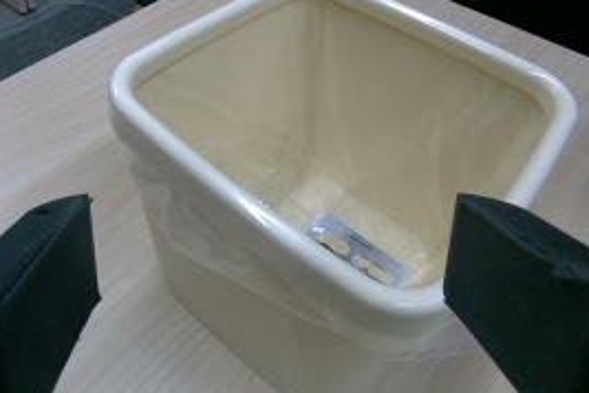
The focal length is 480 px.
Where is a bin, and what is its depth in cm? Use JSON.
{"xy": [316, 111], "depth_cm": 32.0}
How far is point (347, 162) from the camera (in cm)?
32.7
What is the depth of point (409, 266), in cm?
30.7
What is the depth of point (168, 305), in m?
0.295
